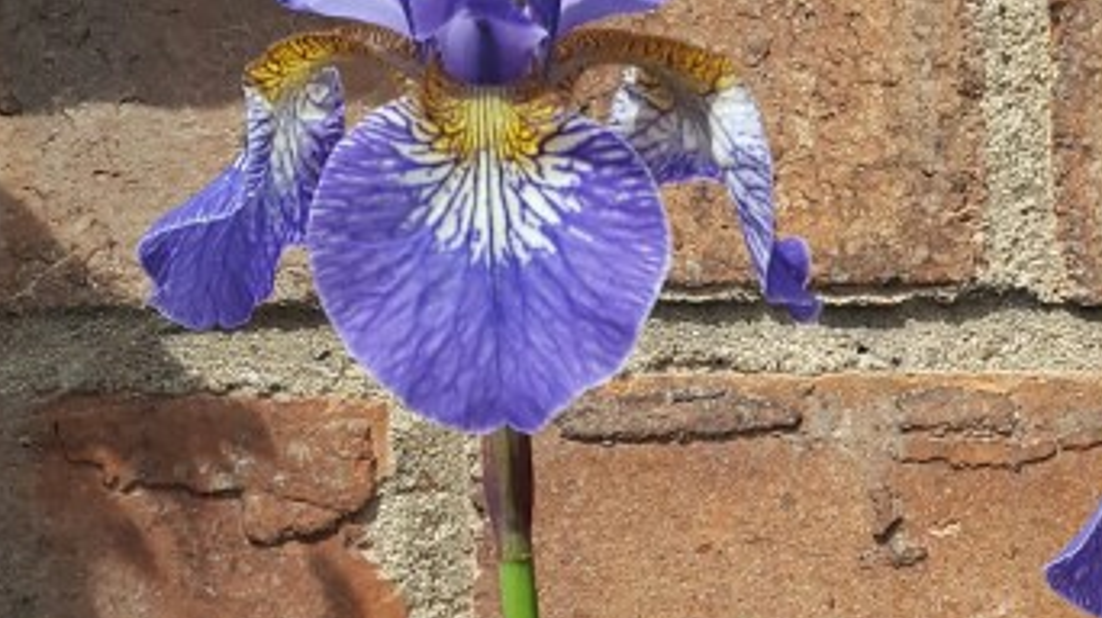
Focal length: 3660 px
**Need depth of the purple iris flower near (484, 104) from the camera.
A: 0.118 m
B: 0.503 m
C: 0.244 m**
B

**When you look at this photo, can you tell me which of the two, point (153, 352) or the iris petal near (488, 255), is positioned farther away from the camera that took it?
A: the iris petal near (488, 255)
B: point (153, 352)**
B

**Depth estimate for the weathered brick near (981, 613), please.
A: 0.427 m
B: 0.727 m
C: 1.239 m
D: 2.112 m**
B

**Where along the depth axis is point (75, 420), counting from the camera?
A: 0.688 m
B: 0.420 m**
A

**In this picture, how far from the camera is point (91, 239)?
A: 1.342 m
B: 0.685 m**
B

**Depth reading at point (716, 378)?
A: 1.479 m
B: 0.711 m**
B

